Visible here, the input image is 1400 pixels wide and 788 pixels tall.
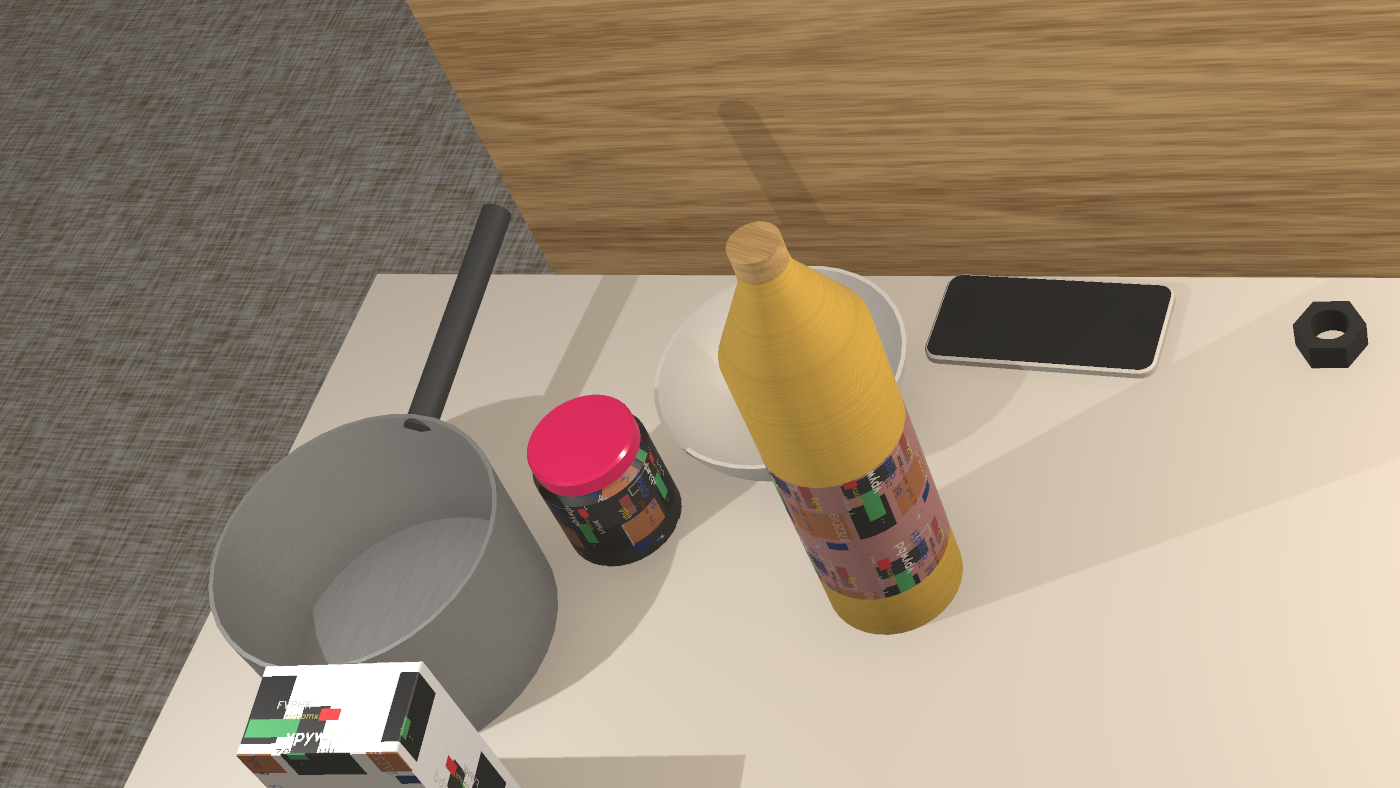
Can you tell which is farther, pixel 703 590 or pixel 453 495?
pixel 453 495

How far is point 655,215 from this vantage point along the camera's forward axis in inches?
69.88

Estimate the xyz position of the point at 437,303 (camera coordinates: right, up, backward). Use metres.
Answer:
(-0.206, 0.071, -1.548)

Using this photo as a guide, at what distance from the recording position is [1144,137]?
5.018ft

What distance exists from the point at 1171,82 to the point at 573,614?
1.981 ft

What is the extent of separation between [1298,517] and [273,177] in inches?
88.76

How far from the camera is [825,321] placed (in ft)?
3.422

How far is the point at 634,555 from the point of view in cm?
130.7

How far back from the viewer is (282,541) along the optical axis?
134.2 centimetres

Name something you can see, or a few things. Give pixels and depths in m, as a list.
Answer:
- jar (603, 480): 1.255 m
- pot (394, 541): 1.395 m

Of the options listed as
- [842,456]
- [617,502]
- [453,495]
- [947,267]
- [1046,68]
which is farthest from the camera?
[947,267]

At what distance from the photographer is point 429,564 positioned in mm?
1371

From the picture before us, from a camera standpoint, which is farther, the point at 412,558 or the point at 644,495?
the point at 412,558

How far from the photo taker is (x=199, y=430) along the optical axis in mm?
2809

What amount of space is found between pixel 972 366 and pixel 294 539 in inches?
18.82

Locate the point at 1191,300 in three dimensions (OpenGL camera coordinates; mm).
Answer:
(328, 62, -1313)

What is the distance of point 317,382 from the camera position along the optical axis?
9.172ft

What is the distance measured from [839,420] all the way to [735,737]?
247 millimetres
